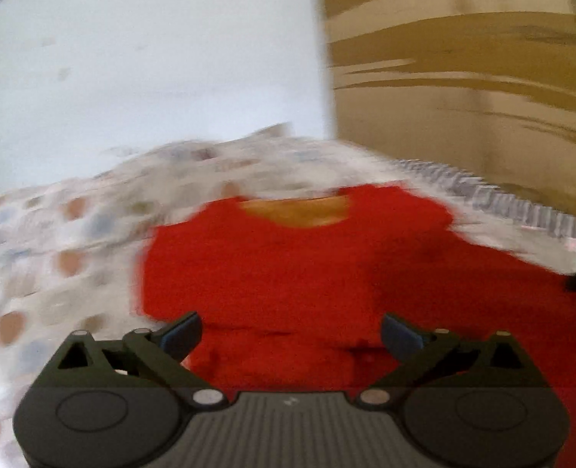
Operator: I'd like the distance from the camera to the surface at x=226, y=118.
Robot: Around 1321 millimeters.
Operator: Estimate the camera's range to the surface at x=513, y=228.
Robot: Around 353 millimeters.
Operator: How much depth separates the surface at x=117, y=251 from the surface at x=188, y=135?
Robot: Around 895 millimeters.
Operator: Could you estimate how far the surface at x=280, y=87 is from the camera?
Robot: Around 1372 millimeters.
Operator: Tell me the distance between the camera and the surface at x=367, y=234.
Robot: Around 340 millimeters.
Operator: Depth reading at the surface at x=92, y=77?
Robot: Around 960 millimeters.
